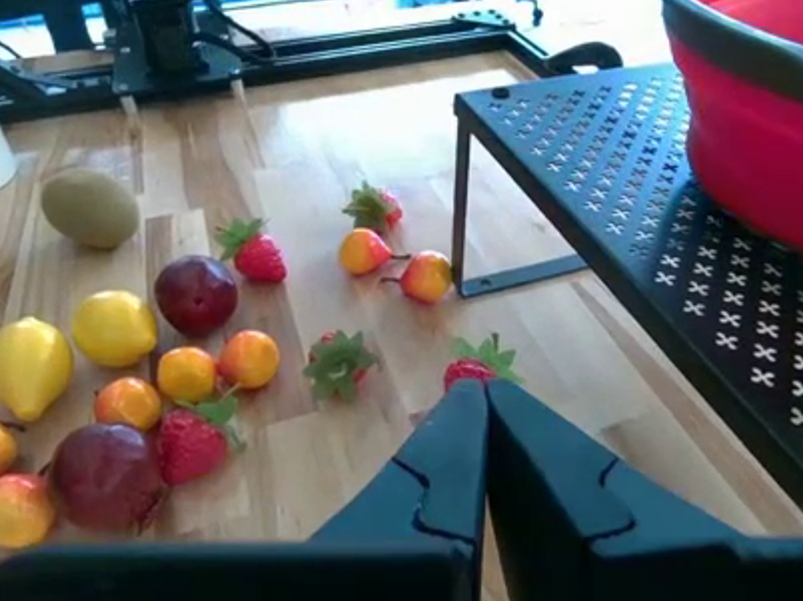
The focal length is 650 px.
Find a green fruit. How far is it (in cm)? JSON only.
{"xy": [86, 200], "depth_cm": 44.6}
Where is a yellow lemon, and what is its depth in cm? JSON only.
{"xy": [112, 320], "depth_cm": 35.7}
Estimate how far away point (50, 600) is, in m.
0.035
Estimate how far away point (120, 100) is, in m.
0.651
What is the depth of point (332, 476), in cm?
32.0
